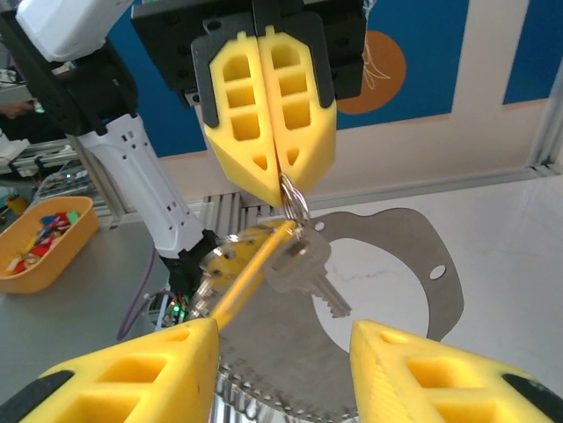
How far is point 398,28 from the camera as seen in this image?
0.632 meters

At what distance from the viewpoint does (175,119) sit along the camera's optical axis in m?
0.720

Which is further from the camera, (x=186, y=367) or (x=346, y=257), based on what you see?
(x=346, y=257)

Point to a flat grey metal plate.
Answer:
(397, 252)

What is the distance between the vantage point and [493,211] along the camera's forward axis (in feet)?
2.213

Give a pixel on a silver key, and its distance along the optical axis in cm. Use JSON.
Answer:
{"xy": [303, 264], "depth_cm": 12.6}

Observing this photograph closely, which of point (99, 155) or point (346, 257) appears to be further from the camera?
point (346, 257)

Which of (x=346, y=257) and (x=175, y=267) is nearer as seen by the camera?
(x=175, y=267)

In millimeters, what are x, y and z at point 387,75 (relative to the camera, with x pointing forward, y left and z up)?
(685, -215, 271)

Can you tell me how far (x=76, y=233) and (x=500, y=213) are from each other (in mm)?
863

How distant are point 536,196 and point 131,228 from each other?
86.8 cm

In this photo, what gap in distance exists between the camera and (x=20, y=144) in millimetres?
1183

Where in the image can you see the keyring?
[295,201]

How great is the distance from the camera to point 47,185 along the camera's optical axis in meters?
0.938

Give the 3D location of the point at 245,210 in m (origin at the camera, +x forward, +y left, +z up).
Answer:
(0.817, 0.080, 0.003)

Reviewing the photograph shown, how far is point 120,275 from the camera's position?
0.679 metres

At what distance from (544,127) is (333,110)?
2.870ft

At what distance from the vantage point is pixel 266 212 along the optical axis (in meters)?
0.792

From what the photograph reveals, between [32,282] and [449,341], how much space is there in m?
0.730

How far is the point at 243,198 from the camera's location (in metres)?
0.842
